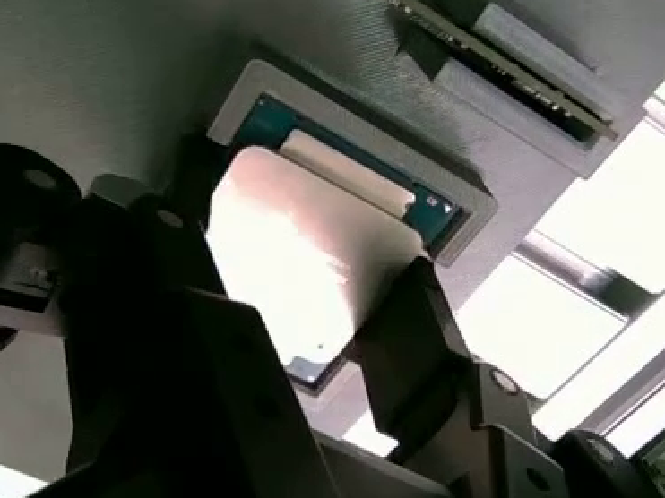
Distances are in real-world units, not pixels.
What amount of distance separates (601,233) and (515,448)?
88 mm

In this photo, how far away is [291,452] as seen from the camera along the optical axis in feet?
0.248

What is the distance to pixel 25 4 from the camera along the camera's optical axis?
12.7cm

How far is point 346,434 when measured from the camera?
0.192 m

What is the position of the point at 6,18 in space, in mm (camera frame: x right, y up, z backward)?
(-61, 43, -127)

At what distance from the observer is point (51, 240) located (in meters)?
0.105

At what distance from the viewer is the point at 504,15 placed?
11.6 centimetres

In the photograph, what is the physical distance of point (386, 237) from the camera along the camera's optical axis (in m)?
0.143

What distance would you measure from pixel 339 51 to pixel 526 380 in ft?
0.342

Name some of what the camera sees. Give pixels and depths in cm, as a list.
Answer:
- cpu [293, 249]: 14.1 cm

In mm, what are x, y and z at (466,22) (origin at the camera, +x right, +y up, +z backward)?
(21, 37, -120)

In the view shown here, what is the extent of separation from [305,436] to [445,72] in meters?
0.066

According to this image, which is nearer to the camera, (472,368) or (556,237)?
(472,368)

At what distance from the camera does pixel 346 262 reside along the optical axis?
0.144 meters

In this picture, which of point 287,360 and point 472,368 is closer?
point 472,368

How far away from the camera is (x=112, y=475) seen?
2.81 inches

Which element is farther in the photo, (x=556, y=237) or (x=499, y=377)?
(x=556, y=237)
